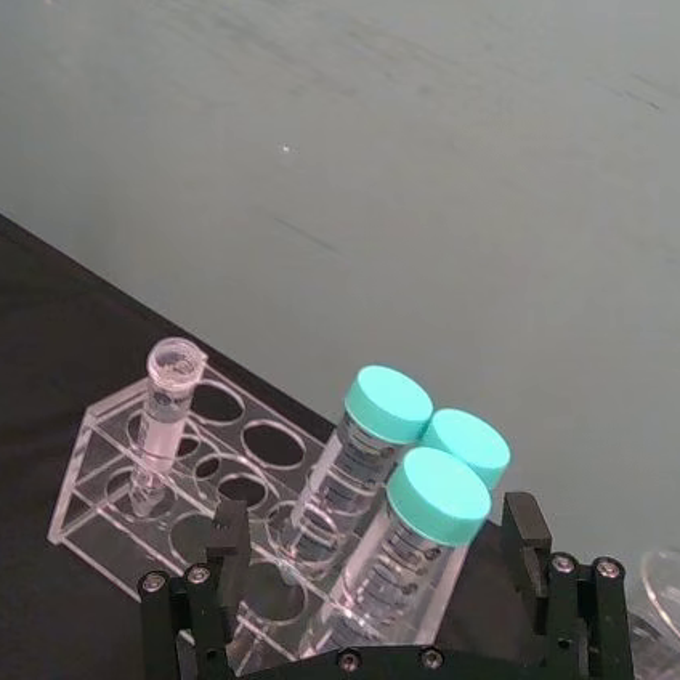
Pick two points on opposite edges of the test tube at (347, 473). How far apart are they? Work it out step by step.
Physical size: about 8.9 cm
Edges: (293, 565), (406, 376)
Size in the image = sqrt((406 - 293)^2 + (565 - 376)^2) = 220 px
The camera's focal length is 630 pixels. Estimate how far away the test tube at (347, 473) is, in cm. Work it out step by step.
Depth = focal length * physical size / size in the image = 630 * 8.9 / 220 = 25.5 cm
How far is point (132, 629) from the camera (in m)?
0.252
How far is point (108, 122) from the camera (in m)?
0.841
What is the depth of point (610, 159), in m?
0.642
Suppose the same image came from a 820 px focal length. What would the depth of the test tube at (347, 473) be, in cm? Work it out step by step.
Depth = focal length * physical size / size in the image = 820 * 8.9 / 220 = 33.2 cm
